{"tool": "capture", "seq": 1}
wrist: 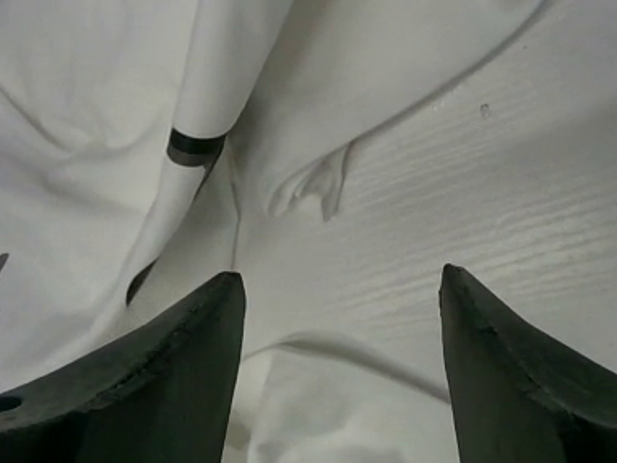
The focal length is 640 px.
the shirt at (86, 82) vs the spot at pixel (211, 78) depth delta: 113 millimetres.
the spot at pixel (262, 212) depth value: 278 millimetres.
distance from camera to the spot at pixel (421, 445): 285 millimetres.
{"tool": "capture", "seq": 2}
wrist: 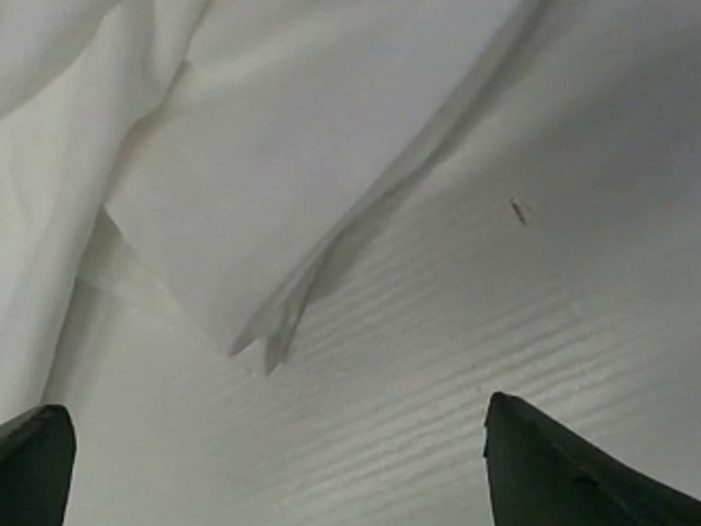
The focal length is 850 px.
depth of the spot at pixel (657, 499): 96 millimetres.
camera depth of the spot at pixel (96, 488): 282 millimetres.
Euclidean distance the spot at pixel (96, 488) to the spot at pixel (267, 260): 114 millimetres.
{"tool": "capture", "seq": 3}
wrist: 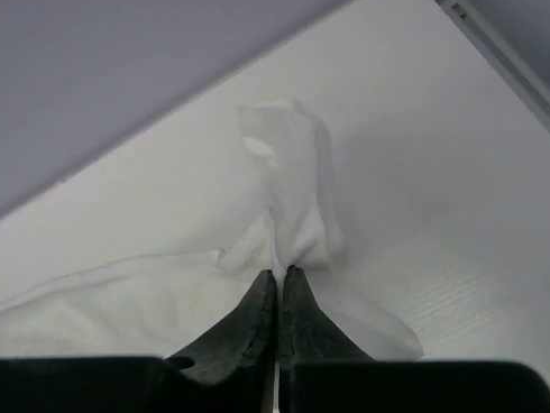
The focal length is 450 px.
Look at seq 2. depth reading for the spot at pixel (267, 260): 232 millimetres.
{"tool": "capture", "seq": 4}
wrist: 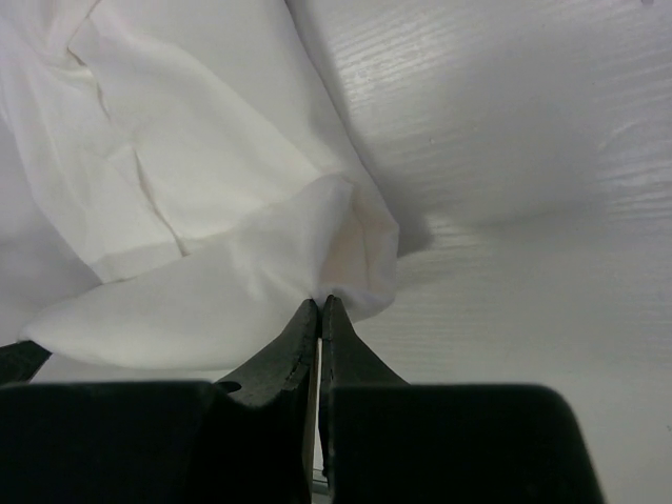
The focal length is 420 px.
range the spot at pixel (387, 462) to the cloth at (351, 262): 147 millimetres.
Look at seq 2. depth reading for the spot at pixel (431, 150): 207 millimetres.
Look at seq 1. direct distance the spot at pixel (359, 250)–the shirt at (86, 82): 154 millimetres.
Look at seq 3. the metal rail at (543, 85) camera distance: 418 millimetres.
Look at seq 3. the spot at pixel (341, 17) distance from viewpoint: 505 millimetres.
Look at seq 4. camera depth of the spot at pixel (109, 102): 231 millimetres.
